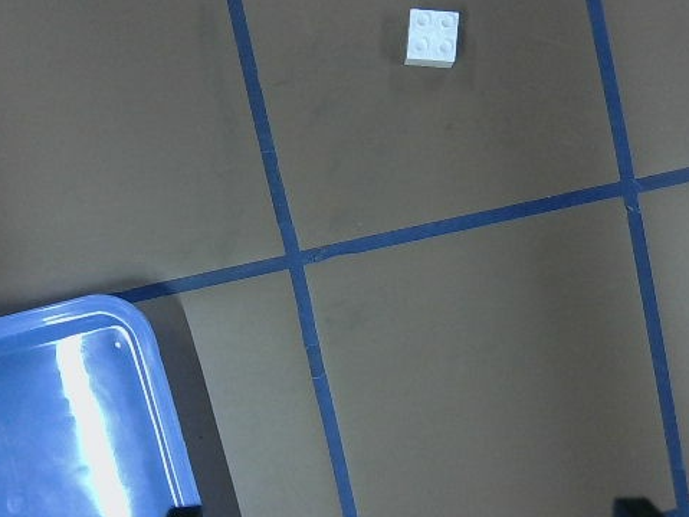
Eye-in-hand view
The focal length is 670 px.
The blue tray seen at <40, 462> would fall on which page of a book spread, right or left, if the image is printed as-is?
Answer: left
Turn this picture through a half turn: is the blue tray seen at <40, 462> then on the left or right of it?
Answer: right
